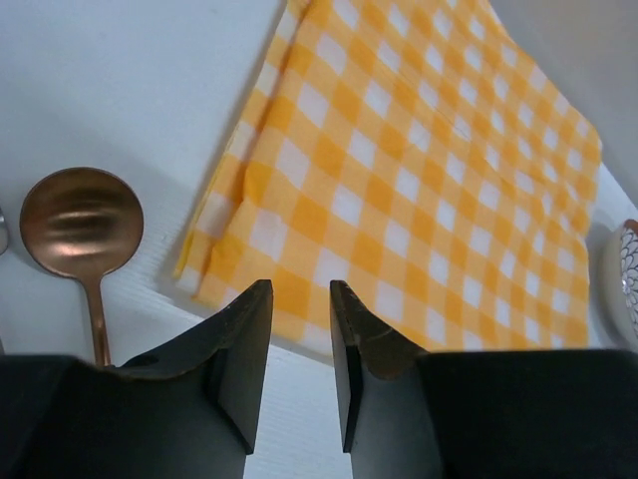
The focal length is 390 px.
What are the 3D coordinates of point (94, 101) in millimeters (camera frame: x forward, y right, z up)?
(196, -115, 73)

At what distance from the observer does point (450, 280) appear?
1.075 ft

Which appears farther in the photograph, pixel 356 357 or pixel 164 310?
pixel 164 310

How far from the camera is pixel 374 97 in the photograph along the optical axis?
30.8cm

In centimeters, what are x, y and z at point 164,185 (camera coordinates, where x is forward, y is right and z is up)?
(21.0, -8.5, 3.2)

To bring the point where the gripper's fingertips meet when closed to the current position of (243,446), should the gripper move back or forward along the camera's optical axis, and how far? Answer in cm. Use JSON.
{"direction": "back", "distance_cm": 6.0}

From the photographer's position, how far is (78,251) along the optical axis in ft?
0.551

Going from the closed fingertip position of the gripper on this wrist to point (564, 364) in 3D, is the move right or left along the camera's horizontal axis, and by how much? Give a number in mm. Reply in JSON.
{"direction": "right", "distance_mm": 27}

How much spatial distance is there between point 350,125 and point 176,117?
123 millimetres

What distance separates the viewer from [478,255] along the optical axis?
36.0 cm

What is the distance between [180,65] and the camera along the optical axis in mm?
227

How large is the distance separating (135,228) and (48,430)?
0.168m

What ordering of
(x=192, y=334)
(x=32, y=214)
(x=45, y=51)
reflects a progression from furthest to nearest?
1. (x=45, y=51)
2. (x=32, y=214)
3. (x=192, y=334)

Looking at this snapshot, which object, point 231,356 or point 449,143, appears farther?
point 449,143

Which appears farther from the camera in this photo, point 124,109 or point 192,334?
point 124,109

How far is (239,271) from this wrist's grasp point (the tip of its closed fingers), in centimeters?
7.4

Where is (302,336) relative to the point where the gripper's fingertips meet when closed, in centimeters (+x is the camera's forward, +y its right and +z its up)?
(7.8, -0.5, -3.7)

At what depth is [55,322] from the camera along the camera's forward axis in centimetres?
17.1

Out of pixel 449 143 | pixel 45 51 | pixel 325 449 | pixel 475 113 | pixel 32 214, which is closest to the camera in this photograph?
pixel 32 214

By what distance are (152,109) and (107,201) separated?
0.068 metres

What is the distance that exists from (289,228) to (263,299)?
0.117m

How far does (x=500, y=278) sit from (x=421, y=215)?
0.125m

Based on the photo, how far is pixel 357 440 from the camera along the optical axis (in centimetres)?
6.5

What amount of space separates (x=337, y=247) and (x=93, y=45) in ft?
0.581

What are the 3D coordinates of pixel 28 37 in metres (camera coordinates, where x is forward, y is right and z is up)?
(0.184, -0.139, 0.099)

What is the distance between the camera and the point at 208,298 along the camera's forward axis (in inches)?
7.86

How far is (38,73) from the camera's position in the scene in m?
0.184
